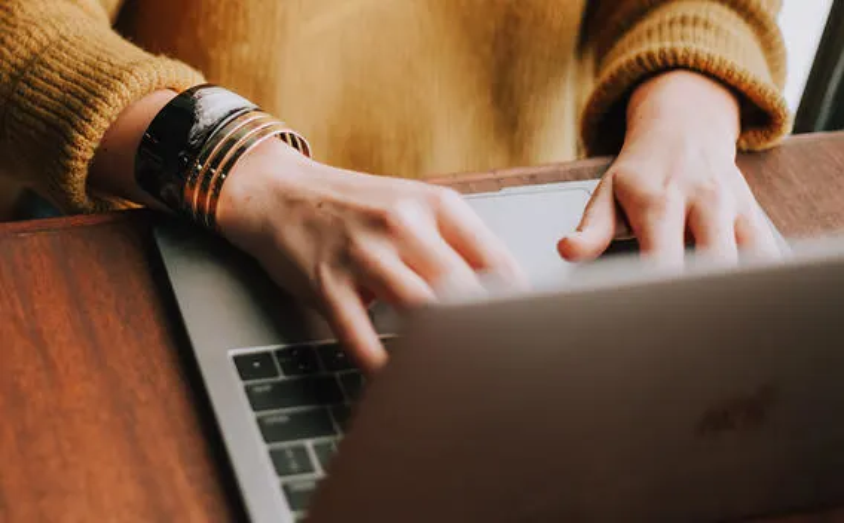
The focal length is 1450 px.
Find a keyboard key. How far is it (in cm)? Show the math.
Pixel: (294, 392)
Edge pixels: (247, 395), (339, 390)
Size in pixels = sqrt((339 - 247)^2 + (395 - 390)^2) = 92 px
Physical size: about 3.5 cm
Depth = focal length * physical size / size in pixels = 1450 * 3.5 / 92 = 55.2 cm
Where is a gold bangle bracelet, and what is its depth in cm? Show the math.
Pixel: (228, 158)
Edge pixels: (182, 207), (274, 118)
Size in pixels = sqrt((274 - 182)^2 + (207 - 118)^2) = 128 px
Physical size: about 5.6 cm
Depth = focal length * physical size / size in pixels = 1450 * 5.6 / 128 = 63.4 cm
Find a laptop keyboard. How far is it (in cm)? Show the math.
Pixel: (300, 409)
Edge pixels: (299, 345), (302, 516)
Size in pixels = sqrt((302 - 299)^2 + (516 - 345)^2) = 171 px
Physical size: about 6.5 cm
Depth = focal length * physical size / size in pixels = 1450 * 6.5 / 171 = 55.1 cm
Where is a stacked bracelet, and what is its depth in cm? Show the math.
Pixel: (202, 149)
Edge pixels: (141, 187), (260, 110)
Size in pixels = sqrt((260 - 141)^2 + (187 - 110)^2) = 142 px
Physical size: about 6.2 cm
Depth = focal length * physical size / size in pixels = 1450 * 6.2 / 142 = 63.3 cm
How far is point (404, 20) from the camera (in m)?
0.84
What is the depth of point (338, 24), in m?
0.82
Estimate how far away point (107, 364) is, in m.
0.57
